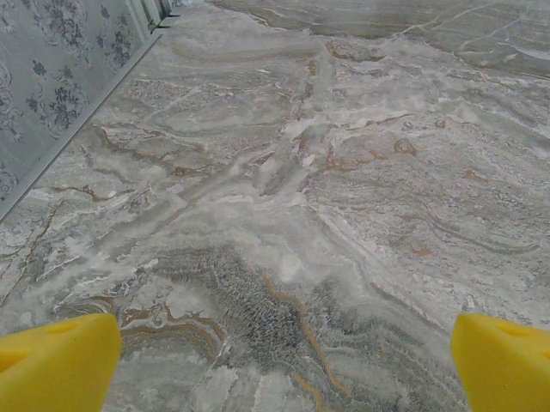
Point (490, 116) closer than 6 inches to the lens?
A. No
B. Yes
A.
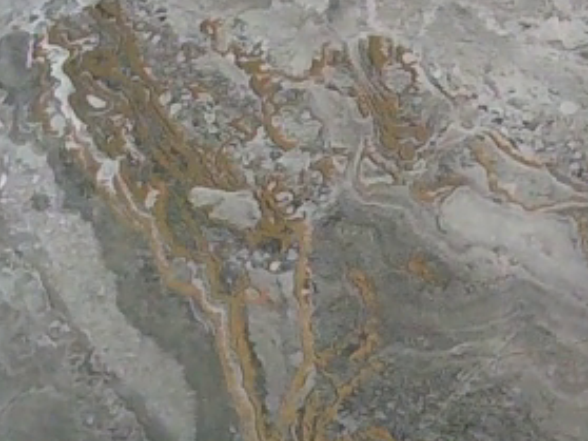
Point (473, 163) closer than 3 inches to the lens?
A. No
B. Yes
A.
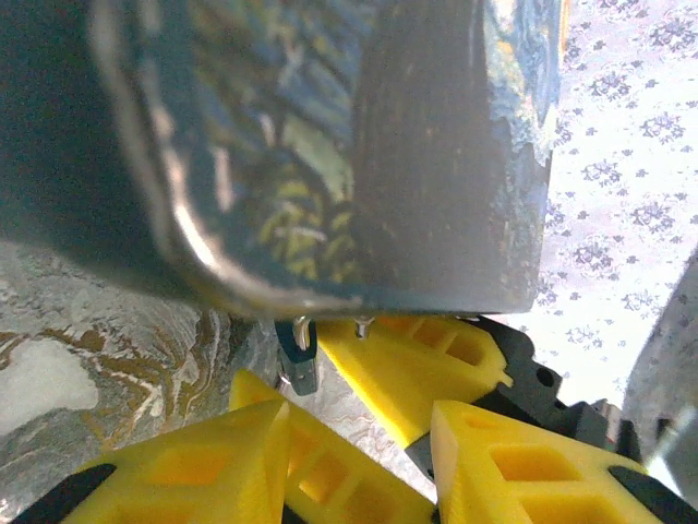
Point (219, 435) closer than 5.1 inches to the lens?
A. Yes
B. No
A.
